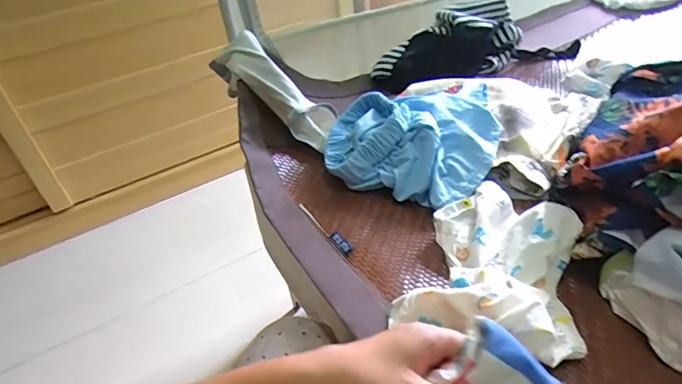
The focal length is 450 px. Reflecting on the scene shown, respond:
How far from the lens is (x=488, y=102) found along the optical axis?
2.229ft

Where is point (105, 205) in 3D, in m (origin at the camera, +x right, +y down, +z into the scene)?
(-0.650, 0.037, 1.254)

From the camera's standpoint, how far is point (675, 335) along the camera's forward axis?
15.31 inches

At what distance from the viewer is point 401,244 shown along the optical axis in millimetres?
536

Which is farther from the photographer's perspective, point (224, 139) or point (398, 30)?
point (224, 139)

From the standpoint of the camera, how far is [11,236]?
3.863ft

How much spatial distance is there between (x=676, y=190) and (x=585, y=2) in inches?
35.32

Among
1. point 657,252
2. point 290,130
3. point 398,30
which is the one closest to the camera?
point 657,252

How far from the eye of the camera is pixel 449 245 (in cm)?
50.9

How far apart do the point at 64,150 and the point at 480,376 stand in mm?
1227

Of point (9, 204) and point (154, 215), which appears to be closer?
point (9, 204)

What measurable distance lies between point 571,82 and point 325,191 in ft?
1.422

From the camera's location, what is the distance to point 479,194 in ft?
1.815

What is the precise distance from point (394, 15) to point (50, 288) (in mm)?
1146

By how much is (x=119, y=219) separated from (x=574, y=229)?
1.198 meters

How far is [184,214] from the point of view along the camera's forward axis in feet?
4.559

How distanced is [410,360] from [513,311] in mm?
119

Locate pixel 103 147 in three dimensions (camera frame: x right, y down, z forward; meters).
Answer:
(-0.636, -0.120, 1.217)

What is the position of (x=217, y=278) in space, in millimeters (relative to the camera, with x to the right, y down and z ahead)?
(-308, 214, 1130)

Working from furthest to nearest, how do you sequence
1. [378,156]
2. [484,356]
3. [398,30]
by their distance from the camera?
[398,30] > [378,156] > [484,356]

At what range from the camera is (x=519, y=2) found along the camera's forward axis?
1.067 m

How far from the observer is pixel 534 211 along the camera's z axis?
49.3cm

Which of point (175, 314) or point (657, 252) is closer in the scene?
point (657, 252)
